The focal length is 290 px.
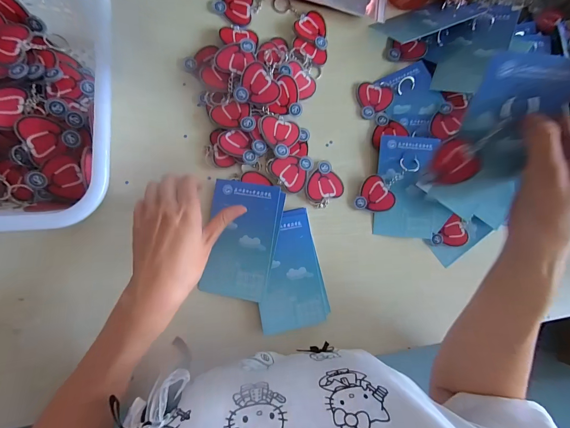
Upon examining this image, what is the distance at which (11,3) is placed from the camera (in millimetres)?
309

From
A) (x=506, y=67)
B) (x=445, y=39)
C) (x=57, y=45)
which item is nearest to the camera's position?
(x=506, y=67)

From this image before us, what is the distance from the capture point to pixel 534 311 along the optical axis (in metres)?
0.26

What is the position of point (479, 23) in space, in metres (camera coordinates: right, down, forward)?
(0.277, -0.271, 0.410)

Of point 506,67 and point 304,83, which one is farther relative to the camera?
point 304,83

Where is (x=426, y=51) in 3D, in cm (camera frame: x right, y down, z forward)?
(20.8, -24.0, 42.5)

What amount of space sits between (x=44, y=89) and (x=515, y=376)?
583 millimetres

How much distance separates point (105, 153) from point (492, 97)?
341mm

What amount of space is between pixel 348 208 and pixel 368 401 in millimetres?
224

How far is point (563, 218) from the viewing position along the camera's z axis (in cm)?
22.0

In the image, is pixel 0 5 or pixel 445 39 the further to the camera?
pixel 445 39

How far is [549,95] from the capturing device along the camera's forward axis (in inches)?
9.23

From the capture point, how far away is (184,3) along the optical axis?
0.38 meters

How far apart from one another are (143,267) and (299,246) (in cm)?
17.7

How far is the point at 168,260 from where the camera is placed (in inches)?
10.24

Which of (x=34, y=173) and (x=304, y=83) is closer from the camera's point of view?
(x=34, y=173)

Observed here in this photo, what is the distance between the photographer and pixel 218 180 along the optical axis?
35.8cm

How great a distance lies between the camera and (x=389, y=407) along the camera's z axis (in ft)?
0.74

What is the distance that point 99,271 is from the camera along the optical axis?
13.00 inches

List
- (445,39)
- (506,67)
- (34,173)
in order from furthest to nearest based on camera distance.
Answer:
(445,39) → (34,173) → (506,67)

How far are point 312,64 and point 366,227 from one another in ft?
0.78

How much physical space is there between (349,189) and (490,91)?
189 millimetres

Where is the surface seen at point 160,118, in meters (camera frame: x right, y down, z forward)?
(-0.155, -0.119, 0.359)
